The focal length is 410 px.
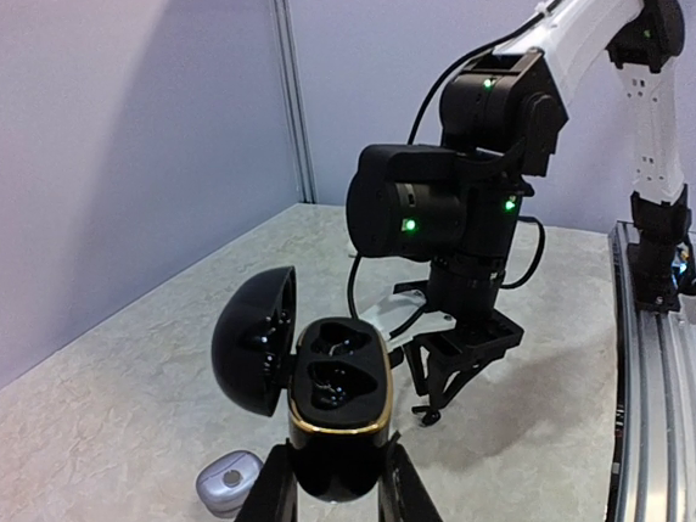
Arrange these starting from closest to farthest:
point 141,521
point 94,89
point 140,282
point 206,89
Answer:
point 141,521
point 94,89
point 140,282
point 206,89

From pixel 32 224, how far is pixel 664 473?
31.57 inches

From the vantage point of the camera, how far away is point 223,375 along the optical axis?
82 mm

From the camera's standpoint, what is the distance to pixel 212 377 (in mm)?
455

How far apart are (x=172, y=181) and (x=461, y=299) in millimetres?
595

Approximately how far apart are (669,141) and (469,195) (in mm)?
332

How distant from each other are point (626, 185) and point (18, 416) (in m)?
1.05

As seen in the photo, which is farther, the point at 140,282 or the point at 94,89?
the point at 140,282

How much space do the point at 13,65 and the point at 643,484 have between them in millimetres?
869

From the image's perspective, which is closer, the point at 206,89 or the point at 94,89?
the point at 94,89

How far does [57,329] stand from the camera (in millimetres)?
533

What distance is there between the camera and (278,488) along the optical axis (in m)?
0.07

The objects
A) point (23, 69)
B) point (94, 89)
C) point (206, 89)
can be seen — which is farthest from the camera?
point (206, 89)

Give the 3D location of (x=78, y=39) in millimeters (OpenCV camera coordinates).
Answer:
(-416, -341, 482)

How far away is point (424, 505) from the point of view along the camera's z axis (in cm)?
6.9

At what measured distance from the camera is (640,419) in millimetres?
312

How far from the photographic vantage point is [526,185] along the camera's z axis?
0.895 feet

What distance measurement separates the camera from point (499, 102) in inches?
9.24

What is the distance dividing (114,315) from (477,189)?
0.60 m

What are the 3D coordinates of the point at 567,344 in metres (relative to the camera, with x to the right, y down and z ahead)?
(0.256, 0.099, 0.430)

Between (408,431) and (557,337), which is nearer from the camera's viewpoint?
(408,431)

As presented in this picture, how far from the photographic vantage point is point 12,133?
1.411ft

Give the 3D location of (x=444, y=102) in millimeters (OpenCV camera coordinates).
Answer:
(70, -113, 278)
